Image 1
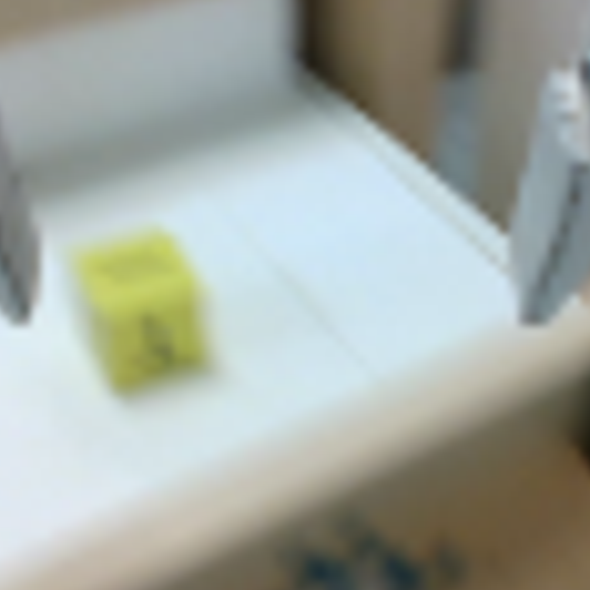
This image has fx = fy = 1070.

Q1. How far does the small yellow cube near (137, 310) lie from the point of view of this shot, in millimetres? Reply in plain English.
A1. The small yellow cube near (137, 310) sits 328 millimetres from the camera.

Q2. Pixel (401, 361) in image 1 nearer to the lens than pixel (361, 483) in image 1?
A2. no

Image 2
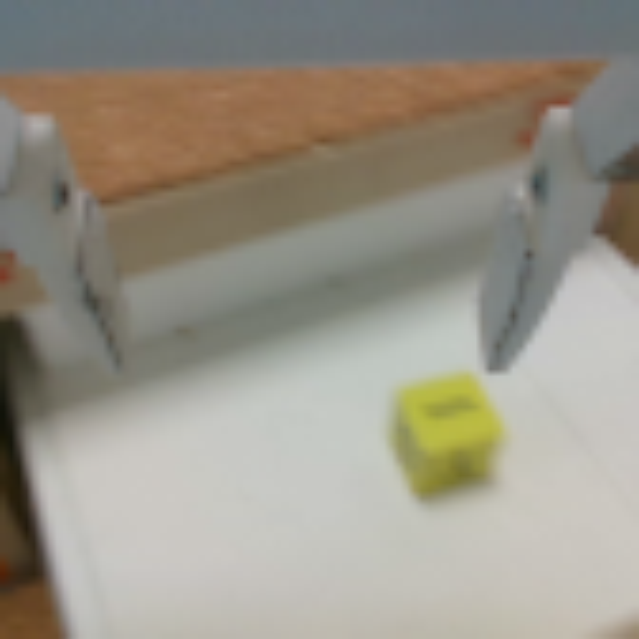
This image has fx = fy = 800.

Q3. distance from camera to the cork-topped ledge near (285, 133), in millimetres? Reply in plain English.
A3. Looking through the camera, the cork-topped ledge near (285, 133) is about 309 millimetres away.

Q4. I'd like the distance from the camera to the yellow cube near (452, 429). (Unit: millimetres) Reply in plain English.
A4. The estimated depth of the yellow cube near (452, 429) from the camera is 308 millimetres.

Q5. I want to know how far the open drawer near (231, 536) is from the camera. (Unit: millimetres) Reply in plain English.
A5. The range from the camera to the open drawer near (231, 536) is 313 millimetres.

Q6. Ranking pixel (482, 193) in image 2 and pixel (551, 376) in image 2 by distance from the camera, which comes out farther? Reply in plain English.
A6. Of the two, pixel (482, 193) in image 2 and pixel (551, 376) in image 2, the farther is pixel (482, 193) in image 2.

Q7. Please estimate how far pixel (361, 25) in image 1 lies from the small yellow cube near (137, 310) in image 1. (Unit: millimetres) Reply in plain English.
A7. In the real scene, pixel (361, 25) in image 1 and the small yellow cube near (137, 310) in image 1 are separated by 180 millimetres, point to point.

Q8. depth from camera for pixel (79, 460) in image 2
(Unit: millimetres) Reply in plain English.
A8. The camera is separated from pixel (79, 460) in image 2 by 334 millimetres.

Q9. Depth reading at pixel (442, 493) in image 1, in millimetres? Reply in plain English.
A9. The distance from the camera to pixel (442, 493) in image 1 is 250 millimetres.

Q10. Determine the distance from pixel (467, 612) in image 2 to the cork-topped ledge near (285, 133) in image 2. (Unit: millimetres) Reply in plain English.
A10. A string stretched from pixel (467, 612) in image 2 to the cork-topped ledge near (285, 133) in image 2 would measure 192 millimetres.

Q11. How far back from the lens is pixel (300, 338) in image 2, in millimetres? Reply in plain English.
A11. The distance from the camera to pixel (300, 338) in image 2 is 378 millimetres.

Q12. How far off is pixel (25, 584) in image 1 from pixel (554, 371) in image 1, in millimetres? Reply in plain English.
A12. From pixel (554, 371) in image 1 to pixel (25, 584) in image 1 it is 120 millimetres.

